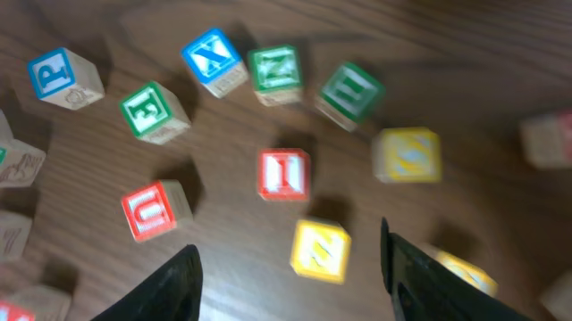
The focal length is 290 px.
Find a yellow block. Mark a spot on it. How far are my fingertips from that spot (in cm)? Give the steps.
Where the fingertips would meet: at (282, 265), depth ≈ 9.5 cm
Yellow block: at (323, 241), depth ≈ 17.8 cm
Ahead = object depth - fingertip depth = 17.8 - 9.5 = 8.3 cm
Right of the fingertips ≈ 2.5 cm
Down from the fingertips ≈ 1.6 cm
Straight-line distance = √(ahead² + right² + down²) = √(8.3² + 2.5² + 1.6²) = 8.8 cm
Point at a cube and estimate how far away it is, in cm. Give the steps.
Pixel: (155, 205)
Edges: (148, 187), (166, 232)
Span in pixels = √((166 - 148)² + (232 - 187)²) = 48 px
Real span ≈ 3.2 cm
Depth = focal length · real span / span in pixels = 290 · 3.2 / 48 = 19.3 cm
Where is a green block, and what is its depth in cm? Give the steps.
Pixel: (352, 92)
Edges: (332, 76), (373, 107)
Span in pixels = √((373 - 332)² + (107 - 76)²) = 51 px
Real span ≈ 3.3 cm
Depth = focal length · real span / span in pixels = 290 · 3.3 / 51 = 18.8 cm
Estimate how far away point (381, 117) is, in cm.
21.4
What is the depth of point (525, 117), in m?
0.207
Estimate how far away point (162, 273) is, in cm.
7.5
